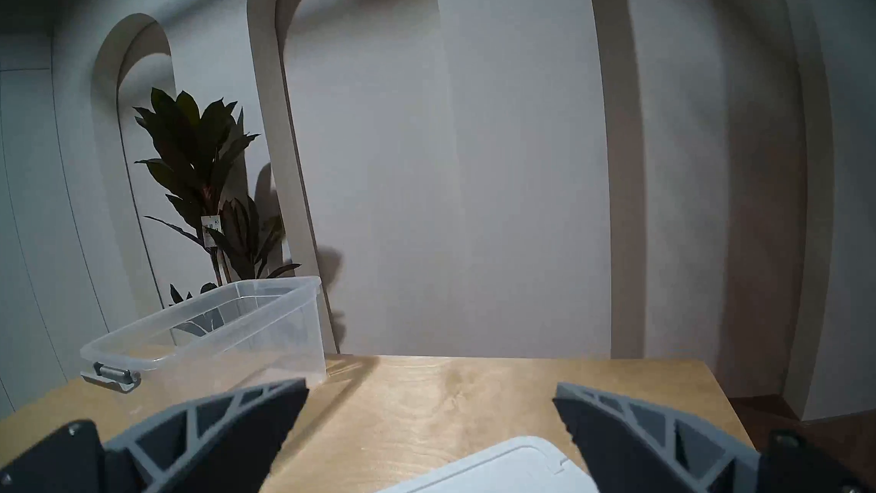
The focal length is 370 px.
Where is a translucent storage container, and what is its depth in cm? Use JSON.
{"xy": [246, 333], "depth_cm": 41.9}
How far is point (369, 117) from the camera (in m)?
1.538
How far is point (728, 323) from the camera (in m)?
1.342
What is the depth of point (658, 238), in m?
1.351
